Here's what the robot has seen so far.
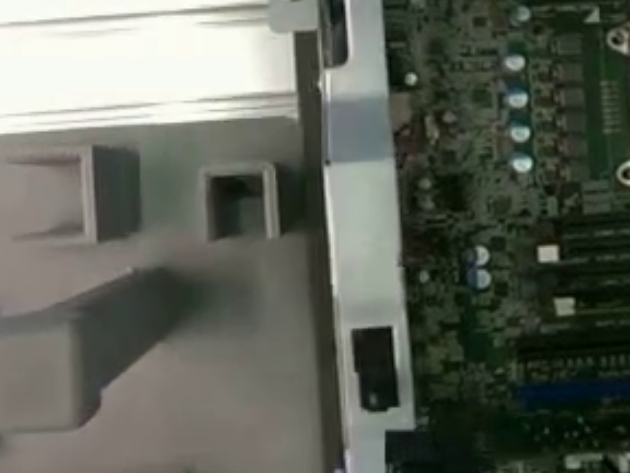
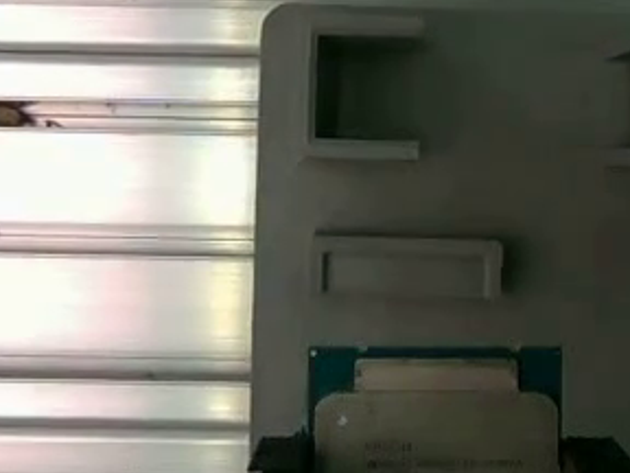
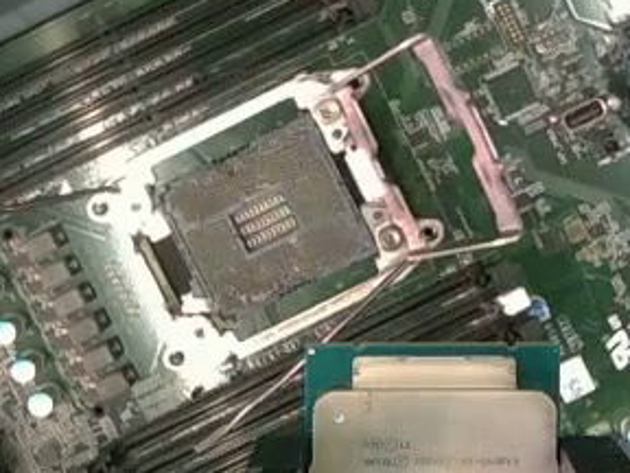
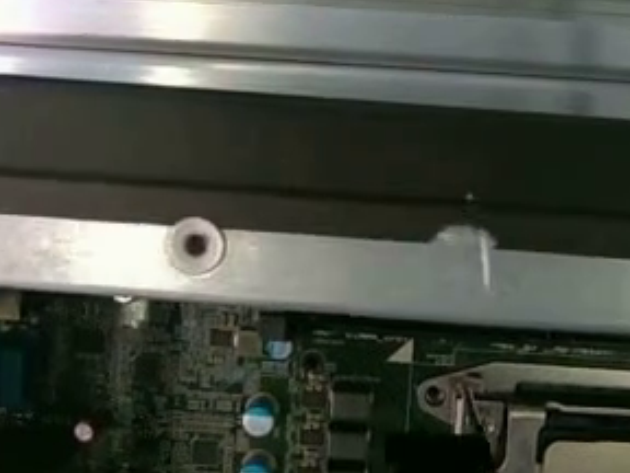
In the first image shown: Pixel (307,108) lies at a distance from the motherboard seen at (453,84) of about 6 centimetres.
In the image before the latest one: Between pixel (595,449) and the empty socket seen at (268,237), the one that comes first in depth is pixel (595,449).
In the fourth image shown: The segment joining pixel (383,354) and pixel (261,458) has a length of 4 centimetres.
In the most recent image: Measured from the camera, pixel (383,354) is 23 centimetres away.
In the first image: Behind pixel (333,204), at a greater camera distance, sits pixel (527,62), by 14 centimetres.
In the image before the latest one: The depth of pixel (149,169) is 29 centimetres.
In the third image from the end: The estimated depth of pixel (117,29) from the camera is 27 centimetres.
